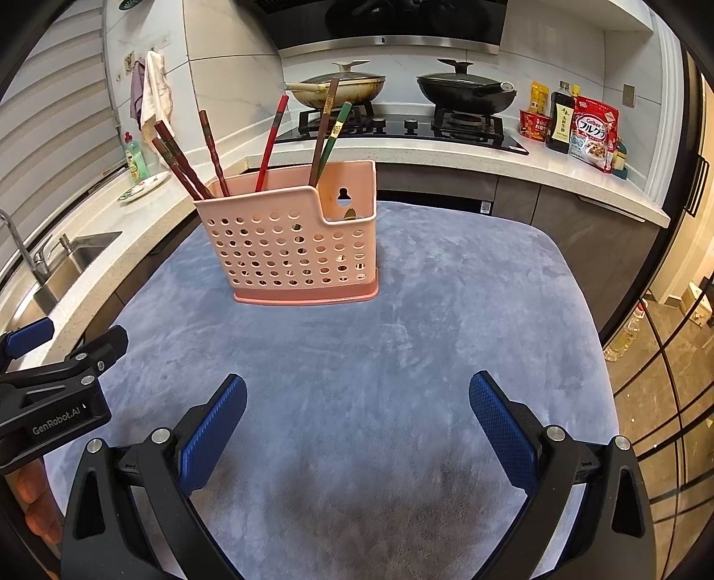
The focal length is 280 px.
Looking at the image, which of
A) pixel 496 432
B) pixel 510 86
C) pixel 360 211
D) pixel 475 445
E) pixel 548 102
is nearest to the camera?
pixel 496 432

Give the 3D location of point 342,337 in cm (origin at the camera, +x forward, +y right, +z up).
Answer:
(29.1, -1.7, -3.9)

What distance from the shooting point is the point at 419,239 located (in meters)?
0.41

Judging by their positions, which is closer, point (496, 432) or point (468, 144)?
point (496, 432)

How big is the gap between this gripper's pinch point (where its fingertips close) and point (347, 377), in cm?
13.4

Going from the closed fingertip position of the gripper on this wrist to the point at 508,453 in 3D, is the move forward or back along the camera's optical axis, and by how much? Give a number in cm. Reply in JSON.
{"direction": "back", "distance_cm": 5.4}

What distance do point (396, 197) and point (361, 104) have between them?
39.5 centimetres

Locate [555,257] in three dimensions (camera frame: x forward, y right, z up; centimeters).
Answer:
(36.6, 32.1, 7.0)

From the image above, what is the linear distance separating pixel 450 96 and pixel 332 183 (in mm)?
632

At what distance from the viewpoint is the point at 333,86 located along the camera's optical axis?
196mm

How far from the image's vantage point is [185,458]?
0.197 feet

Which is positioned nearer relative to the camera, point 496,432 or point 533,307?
point 496,432

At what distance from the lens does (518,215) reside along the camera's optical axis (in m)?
0.62

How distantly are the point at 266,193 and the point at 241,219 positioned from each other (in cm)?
4.5

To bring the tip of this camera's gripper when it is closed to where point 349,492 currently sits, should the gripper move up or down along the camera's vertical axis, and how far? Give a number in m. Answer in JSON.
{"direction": "down", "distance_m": 0.117}

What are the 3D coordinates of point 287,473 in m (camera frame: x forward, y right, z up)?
(0.194, -0.060, -0.146)

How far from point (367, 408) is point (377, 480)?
67mm

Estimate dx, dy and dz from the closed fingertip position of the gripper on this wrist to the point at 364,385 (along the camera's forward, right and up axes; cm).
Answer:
(12.1, 0.4, -4.3)

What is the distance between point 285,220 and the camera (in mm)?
245

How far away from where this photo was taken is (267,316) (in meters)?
0.32

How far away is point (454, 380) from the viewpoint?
0.25 m

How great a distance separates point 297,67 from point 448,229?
3.634 feet

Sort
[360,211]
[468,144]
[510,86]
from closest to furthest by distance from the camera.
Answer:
[360,211]
[510,86]
[468,144]

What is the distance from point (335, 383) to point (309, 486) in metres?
0.10

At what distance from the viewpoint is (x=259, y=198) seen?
0.23 meters

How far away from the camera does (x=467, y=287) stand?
33.0cm
